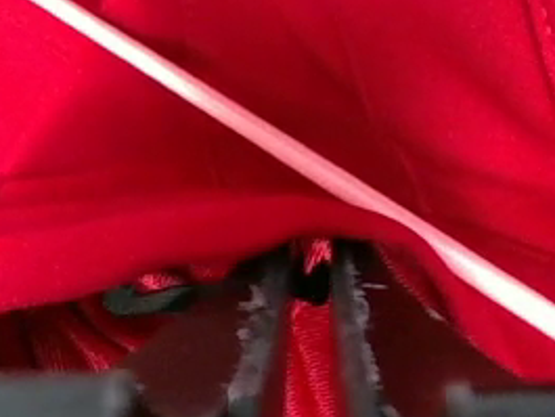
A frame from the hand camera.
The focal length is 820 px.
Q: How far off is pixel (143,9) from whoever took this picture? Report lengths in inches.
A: 6.5 inches
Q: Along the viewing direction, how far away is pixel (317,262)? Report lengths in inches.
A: 5.3 inches
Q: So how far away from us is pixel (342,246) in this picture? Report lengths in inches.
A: 5.0 inches
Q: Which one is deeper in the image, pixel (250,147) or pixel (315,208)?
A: pixel (250,147)
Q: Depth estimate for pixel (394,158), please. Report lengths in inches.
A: 6.2 inches
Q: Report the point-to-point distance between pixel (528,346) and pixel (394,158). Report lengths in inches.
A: 1.7 inches
